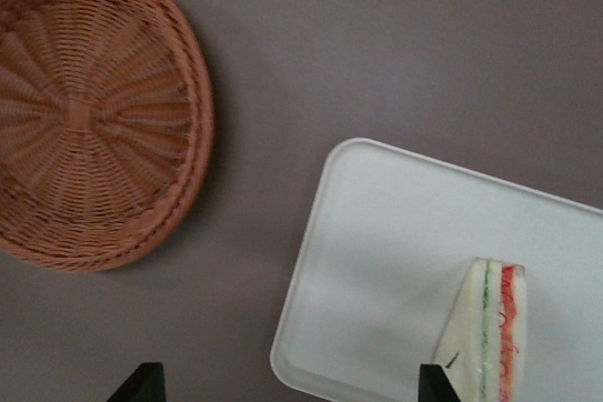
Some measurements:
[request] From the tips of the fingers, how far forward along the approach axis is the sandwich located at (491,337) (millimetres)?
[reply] 196 millimetres
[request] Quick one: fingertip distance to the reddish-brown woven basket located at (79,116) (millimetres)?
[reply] 382 millimetres
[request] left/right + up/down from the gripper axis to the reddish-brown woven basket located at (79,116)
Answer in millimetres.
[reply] Left: 229 millimetres, then up: 121 millimetres
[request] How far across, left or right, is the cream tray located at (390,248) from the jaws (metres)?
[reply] Right: 0.075 metres
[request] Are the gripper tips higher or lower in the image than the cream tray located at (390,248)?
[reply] Lower
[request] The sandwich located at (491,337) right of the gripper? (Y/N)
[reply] Y
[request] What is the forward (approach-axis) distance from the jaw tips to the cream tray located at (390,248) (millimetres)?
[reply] 261 millimetres
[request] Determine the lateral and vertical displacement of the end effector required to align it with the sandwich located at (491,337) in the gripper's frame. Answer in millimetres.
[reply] Right: 155 millimetres, then down: 72 millimetres
